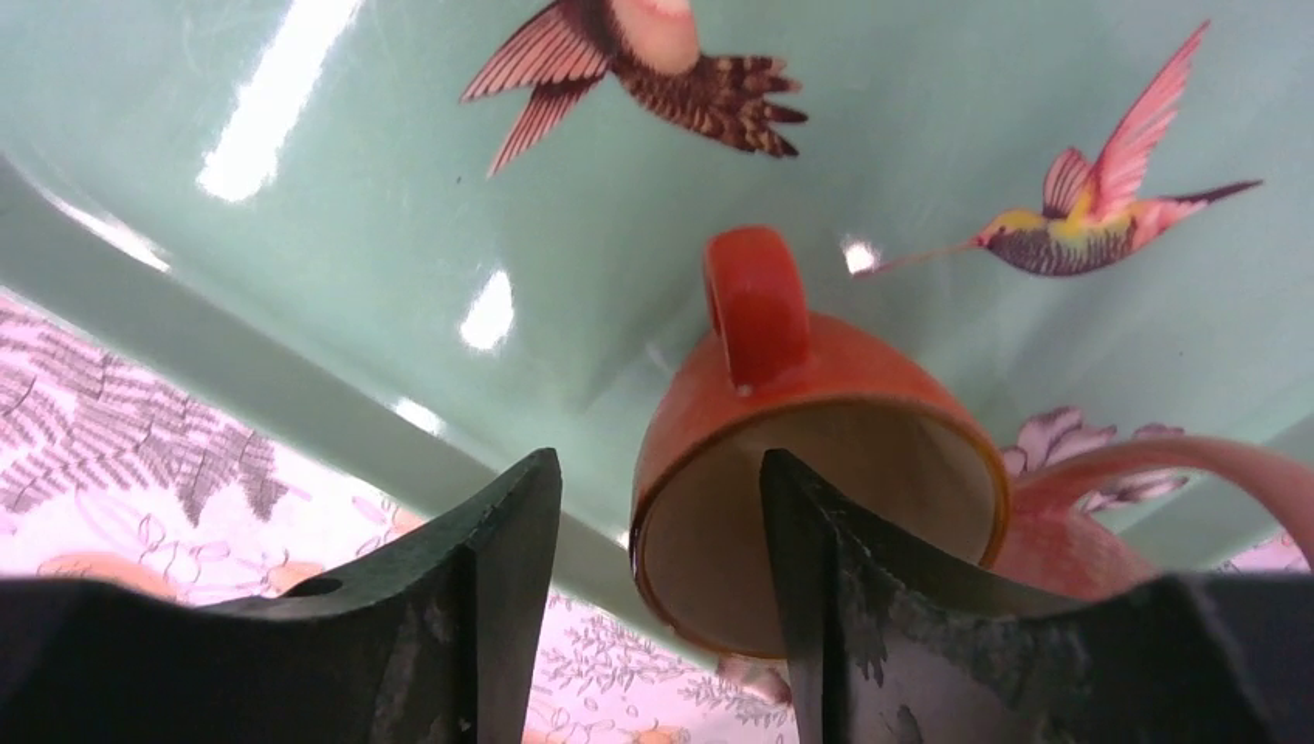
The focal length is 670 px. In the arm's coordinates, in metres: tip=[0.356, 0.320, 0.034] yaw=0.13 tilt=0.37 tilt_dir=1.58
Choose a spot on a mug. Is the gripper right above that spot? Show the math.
Mug: at (791, 383)
Where the gripper would land: (659, 462)
Gap right in the image: about 0.019 m
Gap up in the image: about 0.039 m
Image right, in the arm's axes = (cos(yaw), sin(yaw)) = (cos(0.13), sin(0.13)) = (0.992, 0.130)
Image up, in the arm's axes = (-sin(yaw), cos(yaw)) = (-0.130, 0.992)
Move = gap right * image right + gap up * image up = 0.019 * (0.992, 0.130) + 0.039 * (-0.130, 0.992) = (0.014, 0.041) m
Goal = tip + move = (0.356, 0.320) + (0.014, 0.041) = (0.370, 0.361) m
Distance to move = sqrt(0.014^2 + 0.041^2) = 0.043 m
Lined up (within 0.02 m)? 0.043 >= 0.02, so no
